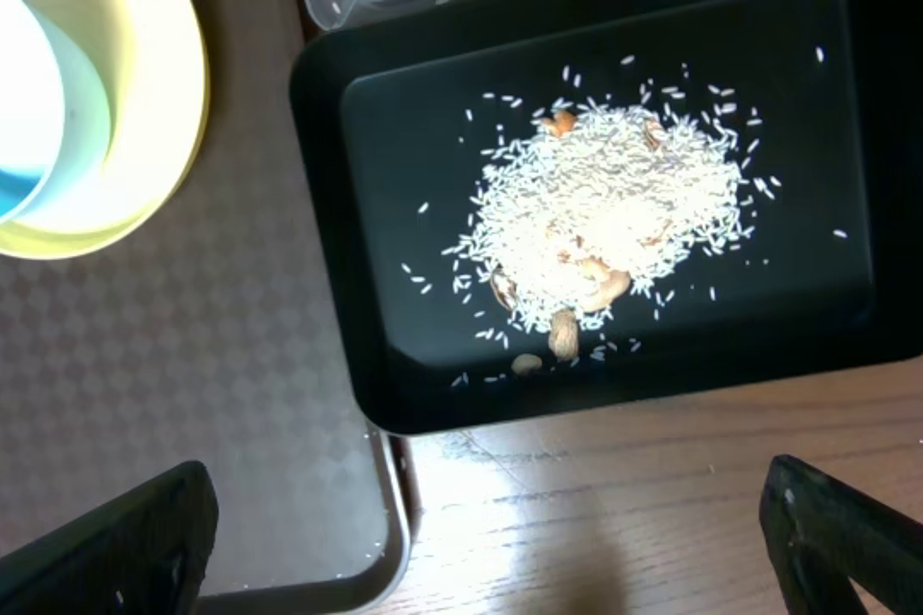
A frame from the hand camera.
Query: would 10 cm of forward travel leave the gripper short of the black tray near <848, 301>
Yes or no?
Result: yes
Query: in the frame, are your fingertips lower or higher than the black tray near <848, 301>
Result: The fingertips are lower in the frame.
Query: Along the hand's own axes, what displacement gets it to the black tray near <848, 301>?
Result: It's 18.5 cm right, 4.2 cm down and 18.2 cm forward.
